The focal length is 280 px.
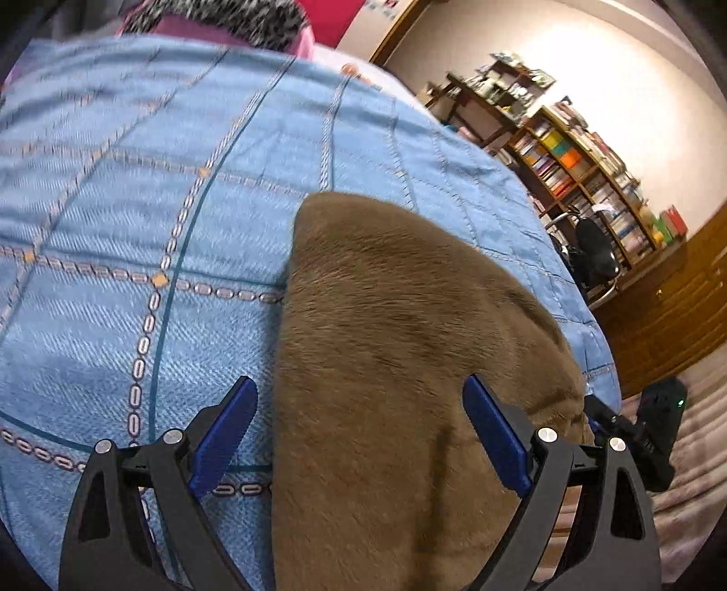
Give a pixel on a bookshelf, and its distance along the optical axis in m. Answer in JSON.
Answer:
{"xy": [582, 172], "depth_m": 1.584}

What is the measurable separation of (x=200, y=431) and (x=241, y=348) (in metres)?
0.099

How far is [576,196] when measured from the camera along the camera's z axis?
5.454ft

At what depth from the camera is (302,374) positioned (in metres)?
0.116

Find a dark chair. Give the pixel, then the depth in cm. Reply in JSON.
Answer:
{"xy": [595, 255], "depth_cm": 129.7}

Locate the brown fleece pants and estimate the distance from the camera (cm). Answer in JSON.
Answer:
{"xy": [386, 363], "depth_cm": 12.8}

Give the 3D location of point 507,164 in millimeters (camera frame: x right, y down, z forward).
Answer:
(1372, -1268, 2129)

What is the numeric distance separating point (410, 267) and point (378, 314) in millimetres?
35

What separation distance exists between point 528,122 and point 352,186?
2.778 metres

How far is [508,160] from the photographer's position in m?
2.128

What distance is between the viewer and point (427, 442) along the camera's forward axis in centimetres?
11.5

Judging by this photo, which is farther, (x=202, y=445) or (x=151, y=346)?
(x=151, y=346)

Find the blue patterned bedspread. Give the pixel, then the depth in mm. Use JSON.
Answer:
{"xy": [136, 205], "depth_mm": 167}

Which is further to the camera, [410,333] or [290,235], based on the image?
[290,235]

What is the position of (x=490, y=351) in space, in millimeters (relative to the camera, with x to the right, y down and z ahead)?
(75, 30, 149)

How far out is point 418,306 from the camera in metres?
0.145

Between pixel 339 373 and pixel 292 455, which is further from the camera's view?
pixel 339 373

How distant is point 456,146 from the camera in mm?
628

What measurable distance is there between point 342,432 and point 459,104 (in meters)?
3.987

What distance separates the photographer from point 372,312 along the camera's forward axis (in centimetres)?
13.7

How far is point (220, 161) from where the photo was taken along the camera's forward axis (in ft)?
0.785
